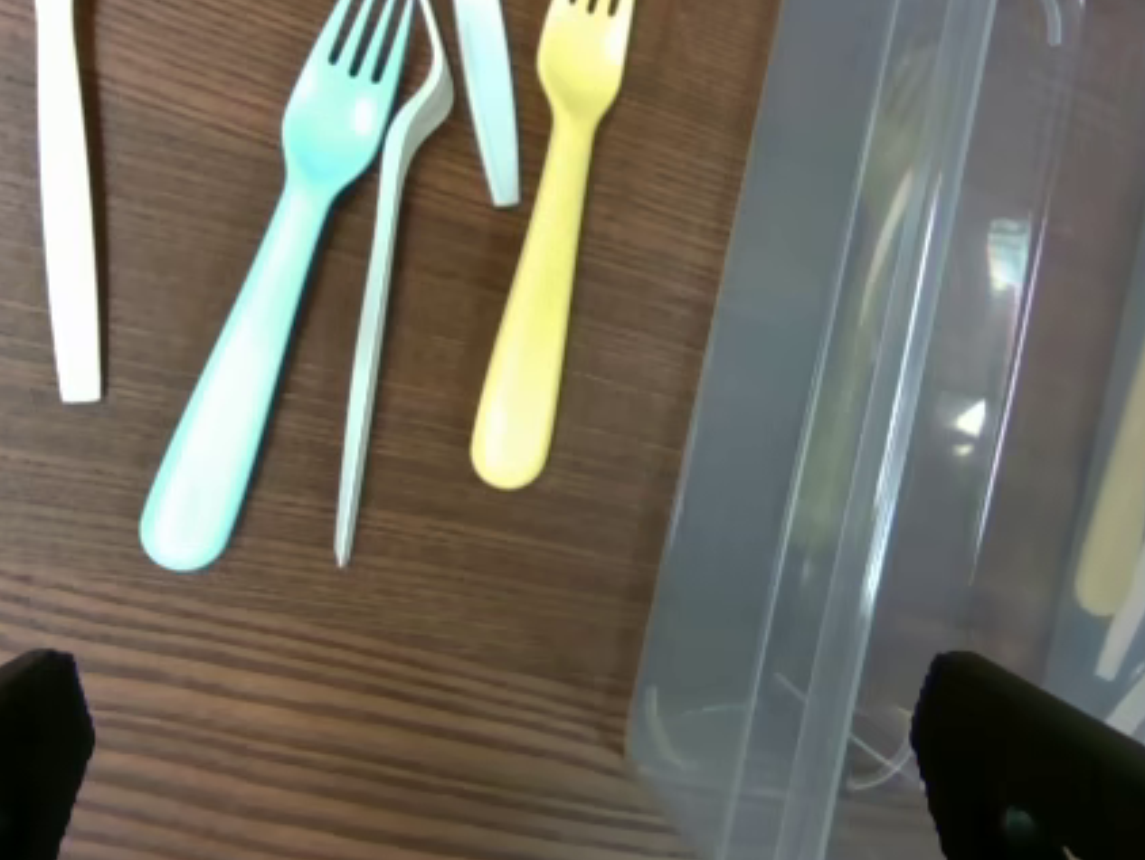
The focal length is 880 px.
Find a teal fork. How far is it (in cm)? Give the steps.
Position in the image: (340, 99)
Endpoints: (176, 568), (370, 21)
Size in the image = √((370 - 176)² + (568 - 21)²) = 580 px
True size ≈ 15.3 cm
Depth = focal length · true size / size in the image = 880 · 15.3 / 580 = 23.2 cm
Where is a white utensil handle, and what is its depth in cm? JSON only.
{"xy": [63, 161], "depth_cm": 21.5}
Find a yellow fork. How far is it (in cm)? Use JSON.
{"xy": [581, 50], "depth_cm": 24.9}
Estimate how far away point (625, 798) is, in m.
0.26
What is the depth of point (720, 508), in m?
0.27
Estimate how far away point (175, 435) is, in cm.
22.6
